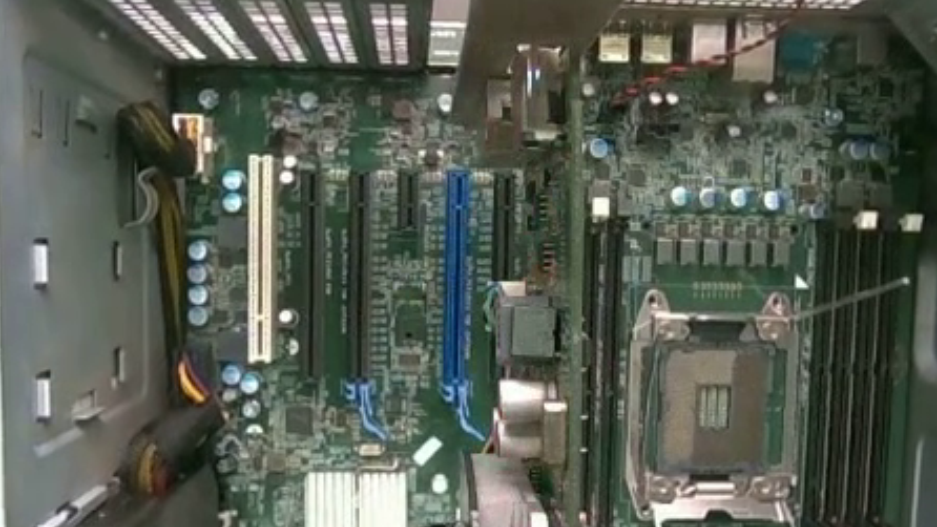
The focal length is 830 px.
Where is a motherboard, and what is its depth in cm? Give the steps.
Location: (391, 255)
Edges: (190, 330), (906, 342)
Size in pixels = √((906 − 190)² + (342 − 330)²) = 716 px
Actual size ≈ 31.6 cm
Depth = focal length × actual size ÷ size in pixels = 830 × 31.6 ÷ 716 = 36.6 cm
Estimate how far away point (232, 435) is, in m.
0.358
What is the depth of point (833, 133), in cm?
36.2
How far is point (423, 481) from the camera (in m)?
0.363
